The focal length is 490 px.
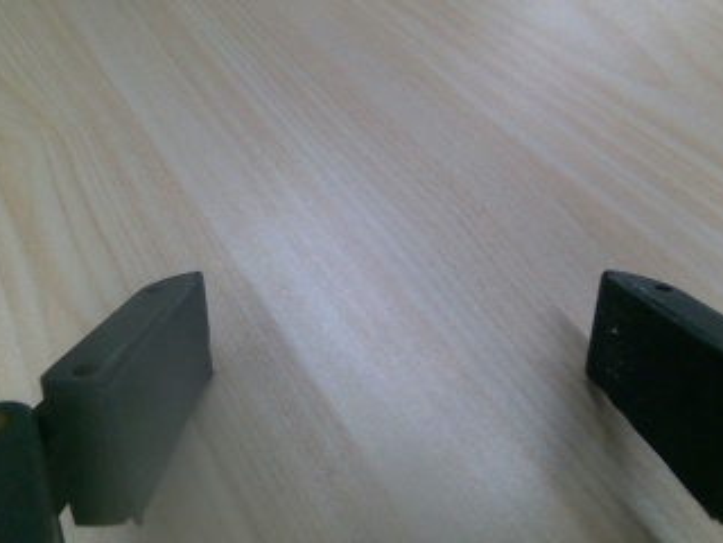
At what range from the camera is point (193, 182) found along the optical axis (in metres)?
0.13

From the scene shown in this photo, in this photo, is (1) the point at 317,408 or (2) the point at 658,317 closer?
(2) the point at 658,317

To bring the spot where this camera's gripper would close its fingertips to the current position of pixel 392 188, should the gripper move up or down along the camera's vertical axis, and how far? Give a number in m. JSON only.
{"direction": "up", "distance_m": 0.028}

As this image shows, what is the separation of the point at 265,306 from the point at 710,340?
3.21 inches

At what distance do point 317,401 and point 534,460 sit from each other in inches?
1.72

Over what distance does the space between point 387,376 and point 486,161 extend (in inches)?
2.54

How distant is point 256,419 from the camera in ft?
0.32

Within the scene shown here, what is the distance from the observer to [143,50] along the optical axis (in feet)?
0.50

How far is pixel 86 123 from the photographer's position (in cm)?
13.7

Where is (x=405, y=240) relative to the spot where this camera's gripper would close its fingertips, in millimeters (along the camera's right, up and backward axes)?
(3, 14, -6)

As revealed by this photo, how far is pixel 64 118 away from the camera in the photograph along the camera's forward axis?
13.8 centimetres

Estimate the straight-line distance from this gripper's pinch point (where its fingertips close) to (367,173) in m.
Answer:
0.04

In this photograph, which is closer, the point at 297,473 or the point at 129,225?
the point at 297,473

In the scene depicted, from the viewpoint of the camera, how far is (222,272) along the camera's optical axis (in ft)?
0.38

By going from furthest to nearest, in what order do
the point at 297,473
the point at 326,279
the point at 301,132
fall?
the point at 301,132 > the point at 326,279 > the point at 297,473

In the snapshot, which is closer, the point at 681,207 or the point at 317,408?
the point at 317,408

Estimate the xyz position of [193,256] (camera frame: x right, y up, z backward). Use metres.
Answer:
(-0.040, 0.003, -0.116)

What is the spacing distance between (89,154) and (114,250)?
0.03 metres

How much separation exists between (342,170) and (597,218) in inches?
2.57

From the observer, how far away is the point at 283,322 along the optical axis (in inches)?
4.27

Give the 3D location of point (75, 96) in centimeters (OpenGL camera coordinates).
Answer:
(-8.4, 5.1, -14.2)

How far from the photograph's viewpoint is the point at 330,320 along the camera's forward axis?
10.9 cm

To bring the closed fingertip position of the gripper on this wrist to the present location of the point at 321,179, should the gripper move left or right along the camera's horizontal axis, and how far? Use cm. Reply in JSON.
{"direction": "left", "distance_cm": 1.8}

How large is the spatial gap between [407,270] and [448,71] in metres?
0.07

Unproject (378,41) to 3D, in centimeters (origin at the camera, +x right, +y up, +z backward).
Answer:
(0.5, 7.2, -15.4)

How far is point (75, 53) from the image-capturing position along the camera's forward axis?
0.497 ft

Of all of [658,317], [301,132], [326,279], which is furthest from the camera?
[301,132]
